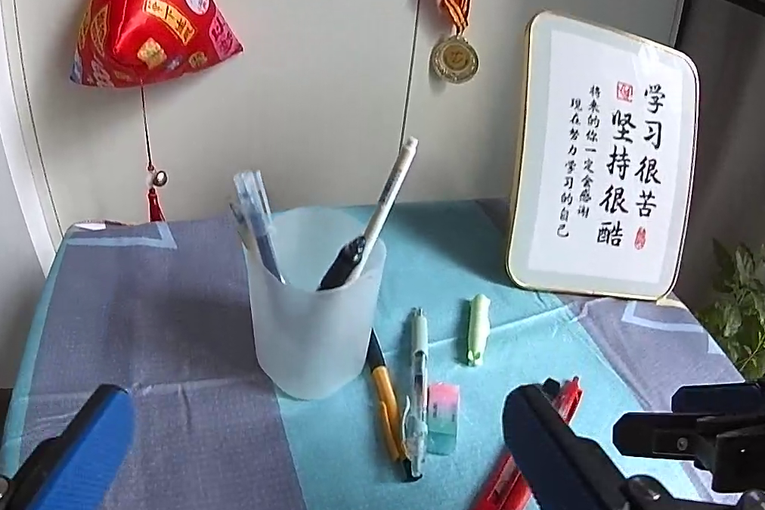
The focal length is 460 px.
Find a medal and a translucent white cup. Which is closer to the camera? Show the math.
Medal: at (454, 60), depth ≈ 57.8 cm
Translucent white cup: at (311, 337), depth ≈ 24.7 cm
Comparison: 24.7 < 57.8
Closer to the camera: translucent white cup
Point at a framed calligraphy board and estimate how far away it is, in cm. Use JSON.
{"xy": [601, 197], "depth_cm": 35.2}
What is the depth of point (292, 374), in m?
0.270
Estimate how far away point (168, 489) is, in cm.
22.3
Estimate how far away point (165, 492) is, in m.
0.221
